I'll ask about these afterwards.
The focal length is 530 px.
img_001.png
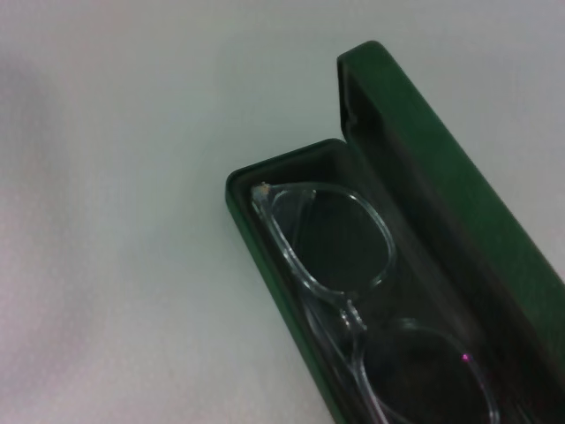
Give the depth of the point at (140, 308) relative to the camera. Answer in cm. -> 22.9
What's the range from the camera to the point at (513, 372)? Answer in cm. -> 19.5
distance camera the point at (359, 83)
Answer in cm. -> 20.7
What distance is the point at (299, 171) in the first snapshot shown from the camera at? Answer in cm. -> 25.6
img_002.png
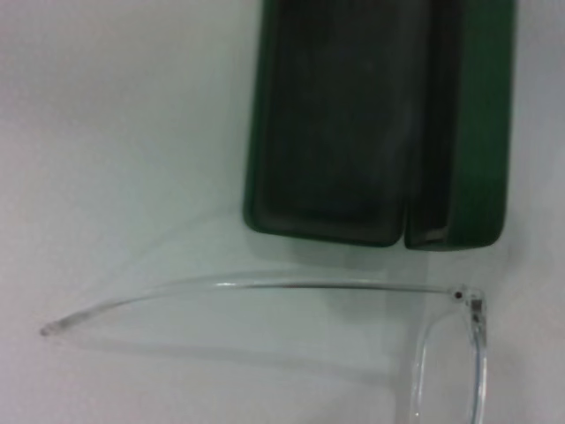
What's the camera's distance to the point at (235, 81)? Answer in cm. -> 22.9
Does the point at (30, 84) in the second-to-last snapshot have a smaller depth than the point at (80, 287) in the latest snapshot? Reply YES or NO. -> NO
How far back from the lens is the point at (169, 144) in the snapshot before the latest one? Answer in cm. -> 27.4
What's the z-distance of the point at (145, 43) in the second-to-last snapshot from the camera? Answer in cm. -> 30.7
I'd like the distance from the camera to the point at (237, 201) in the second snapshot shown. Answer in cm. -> 22.6
